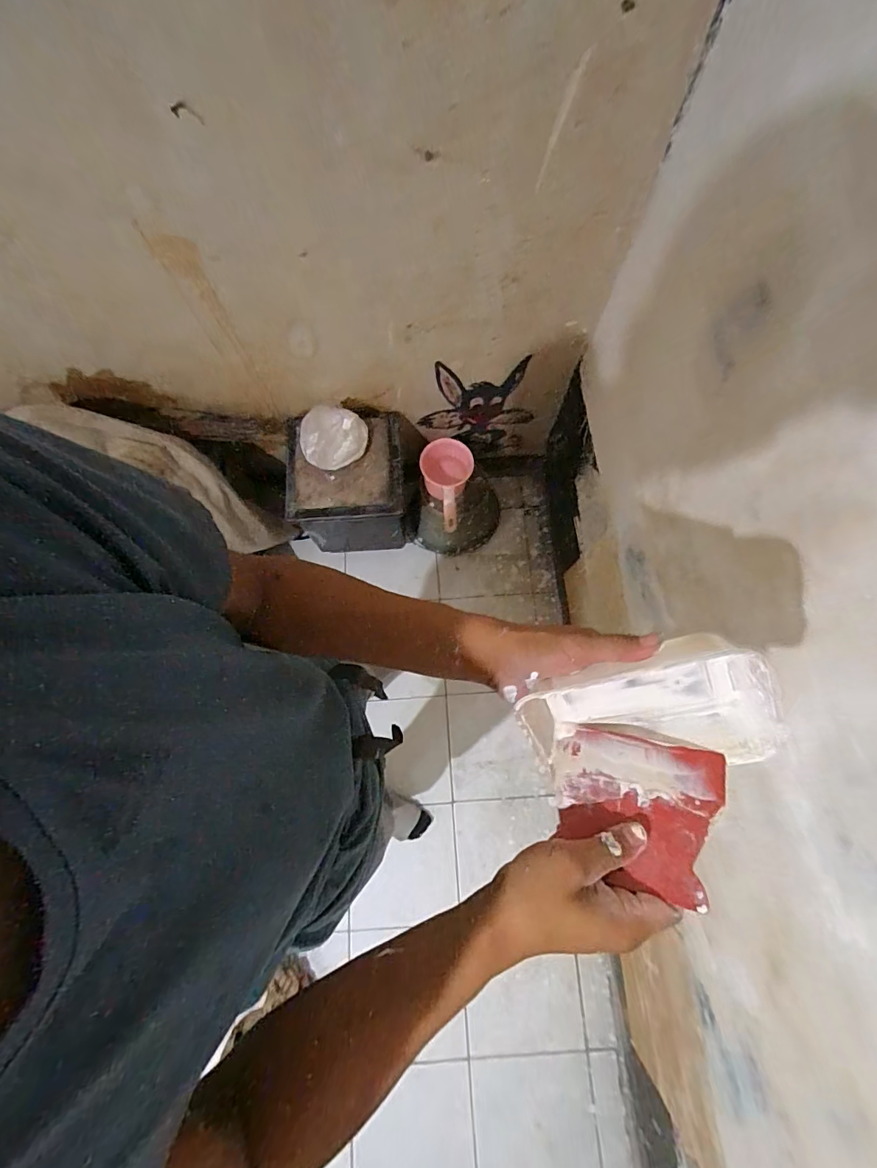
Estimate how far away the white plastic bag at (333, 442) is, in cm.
107.9
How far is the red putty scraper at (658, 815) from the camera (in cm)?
34.8
